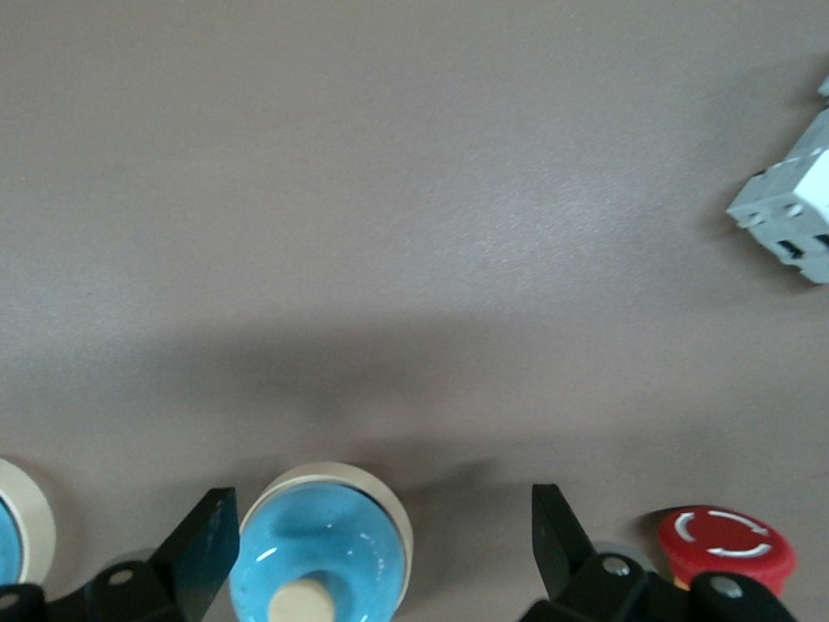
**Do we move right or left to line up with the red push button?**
right

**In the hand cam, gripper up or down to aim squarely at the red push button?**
down

